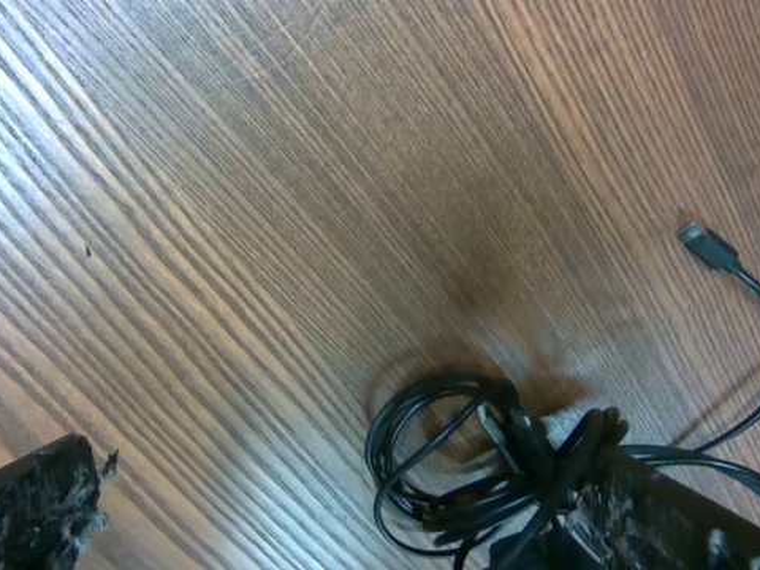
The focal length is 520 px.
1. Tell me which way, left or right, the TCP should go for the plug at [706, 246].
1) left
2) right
2
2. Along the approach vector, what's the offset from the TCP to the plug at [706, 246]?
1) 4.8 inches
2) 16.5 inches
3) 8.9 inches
1
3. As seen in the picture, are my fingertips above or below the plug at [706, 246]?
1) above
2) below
2
